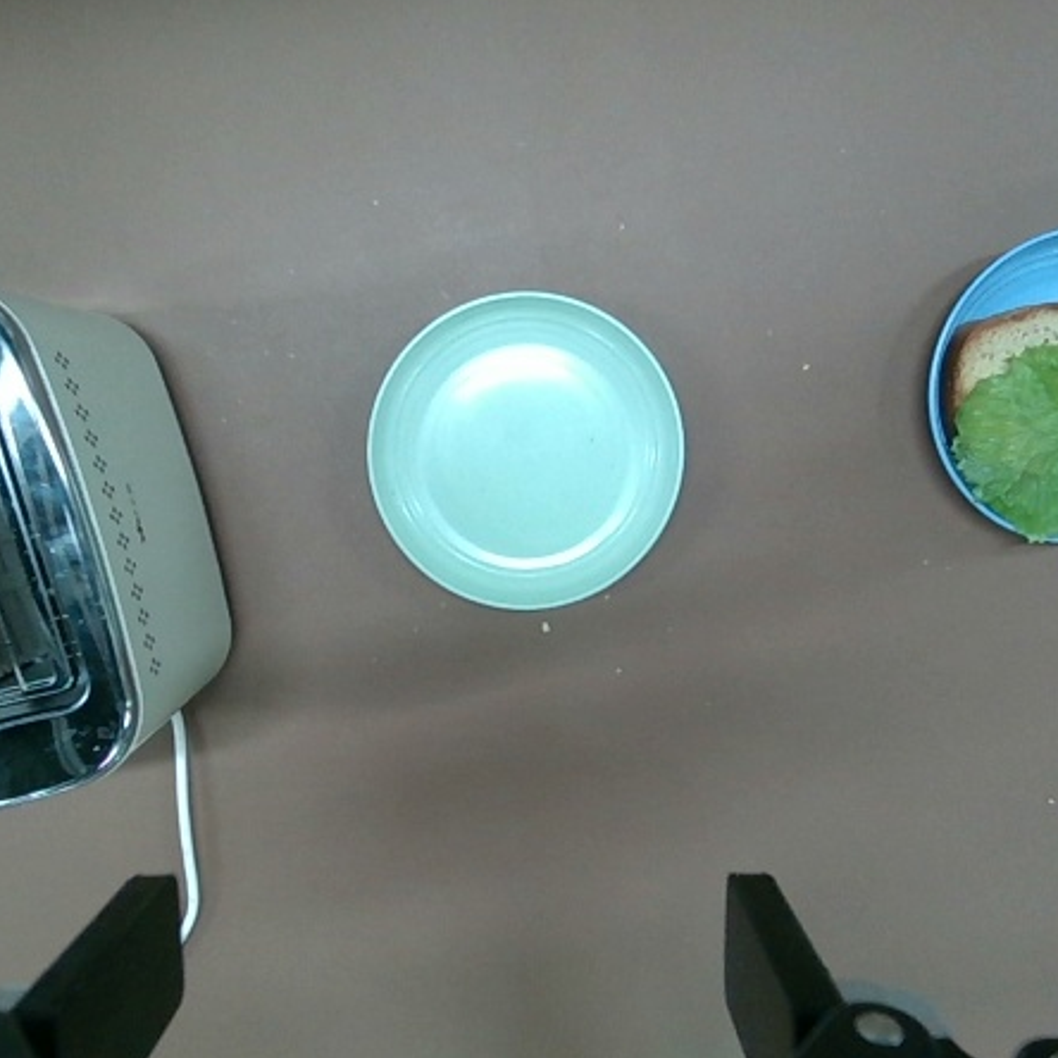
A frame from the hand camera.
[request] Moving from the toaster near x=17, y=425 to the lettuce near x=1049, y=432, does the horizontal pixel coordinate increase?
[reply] yes
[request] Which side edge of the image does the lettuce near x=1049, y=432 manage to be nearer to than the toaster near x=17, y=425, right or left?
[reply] right
